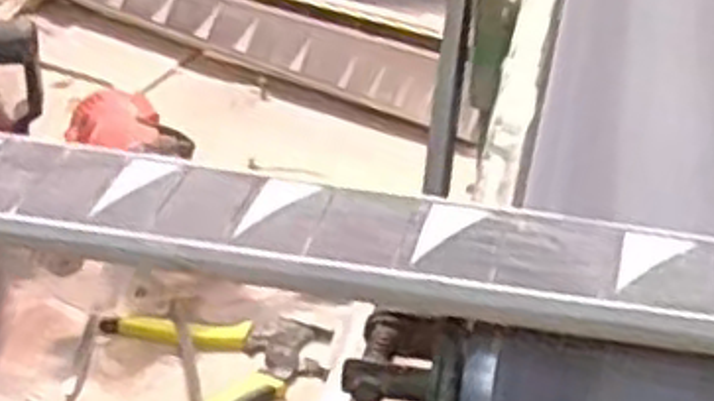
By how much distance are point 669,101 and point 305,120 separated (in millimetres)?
595

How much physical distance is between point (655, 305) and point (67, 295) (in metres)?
0.553

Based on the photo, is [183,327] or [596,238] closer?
[596,238]

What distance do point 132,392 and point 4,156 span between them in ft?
1.189

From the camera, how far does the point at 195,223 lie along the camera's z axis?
1.214 feet

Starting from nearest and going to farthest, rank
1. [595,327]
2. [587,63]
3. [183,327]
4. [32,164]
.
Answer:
[595,327], [32,164], [587,63], [183,327]

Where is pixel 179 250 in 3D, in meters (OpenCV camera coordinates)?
(-0.054, 0.015, 0.363)

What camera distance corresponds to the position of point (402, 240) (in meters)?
0.364

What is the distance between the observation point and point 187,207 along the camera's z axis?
0.377 metres

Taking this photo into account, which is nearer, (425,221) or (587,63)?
(425,221)

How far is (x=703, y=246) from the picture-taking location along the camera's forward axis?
0.366 meters

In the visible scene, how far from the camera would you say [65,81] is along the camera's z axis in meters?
1.113

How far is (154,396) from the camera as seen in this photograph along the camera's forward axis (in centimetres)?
73.3

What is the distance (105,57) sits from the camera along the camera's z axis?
1142mm

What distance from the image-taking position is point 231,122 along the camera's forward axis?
1.037 m

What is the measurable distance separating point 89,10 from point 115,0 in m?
0.047

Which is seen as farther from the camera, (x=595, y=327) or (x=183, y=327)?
(x=183, y=327)

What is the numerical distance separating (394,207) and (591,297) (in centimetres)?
7.1

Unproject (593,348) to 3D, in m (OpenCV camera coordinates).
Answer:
(0.069, 0.044, 0.352)

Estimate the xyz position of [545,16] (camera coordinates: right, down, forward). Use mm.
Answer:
(87, -85, 565)

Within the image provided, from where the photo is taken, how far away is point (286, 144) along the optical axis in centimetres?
100.4

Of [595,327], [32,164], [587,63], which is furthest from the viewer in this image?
[587,63]

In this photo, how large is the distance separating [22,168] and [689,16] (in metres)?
0.312
